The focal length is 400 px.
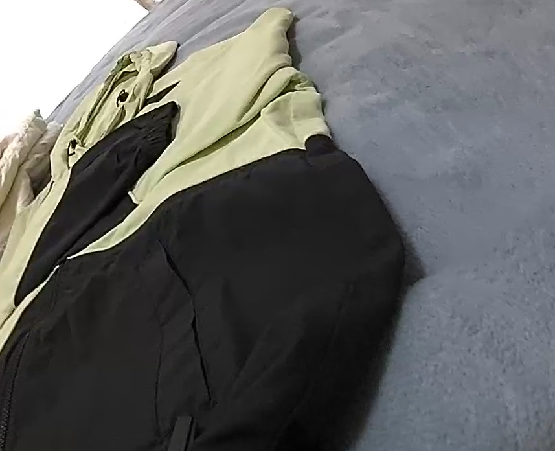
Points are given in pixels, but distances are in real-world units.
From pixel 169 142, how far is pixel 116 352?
0.222 metres

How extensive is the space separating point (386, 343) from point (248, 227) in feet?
0.287

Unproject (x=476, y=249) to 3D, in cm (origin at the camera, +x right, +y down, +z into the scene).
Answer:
(6.3, 0.4, 11.6)

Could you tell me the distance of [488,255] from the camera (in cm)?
11.1

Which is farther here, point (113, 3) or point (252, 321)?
point (113, 3)

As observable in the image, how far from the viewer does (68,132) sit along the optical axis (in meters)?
0.608

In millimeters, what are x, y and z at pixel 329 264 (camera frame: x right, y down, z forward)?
(19, 14, 143)

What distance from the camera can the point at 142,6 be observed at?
3.940 ft

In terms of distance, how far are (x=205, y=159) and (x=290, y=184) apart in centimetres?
10.4

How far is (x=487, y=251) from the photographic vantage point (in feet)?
0.370

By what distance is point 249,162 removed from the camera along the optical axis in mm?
221

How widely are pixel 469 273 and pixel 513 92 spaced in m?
0.095

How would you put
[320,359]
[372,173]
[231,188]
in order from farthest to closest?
[231,188]
[372,173]
[320,359]

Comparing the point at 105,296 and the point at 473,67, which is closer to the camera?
the point at 473,67

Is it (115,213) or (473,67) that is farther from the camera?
(115,213)

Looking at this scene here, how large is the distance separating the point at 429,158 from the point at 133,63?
26.15 inches

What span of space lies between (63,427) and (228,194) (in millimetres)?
154

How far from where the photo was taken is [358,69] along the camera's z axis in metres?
0.234

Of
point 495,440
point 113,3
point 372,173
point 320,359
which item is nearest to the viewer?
point 495,440

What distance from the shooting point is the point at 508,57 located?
163mm

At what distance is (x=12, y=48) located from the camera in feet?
3.735

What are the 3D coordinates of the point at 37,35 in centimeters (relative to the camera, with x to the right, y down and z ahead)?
(-82.1, -75.9, 114.2)

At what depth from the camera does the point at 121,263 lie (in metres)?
0.243
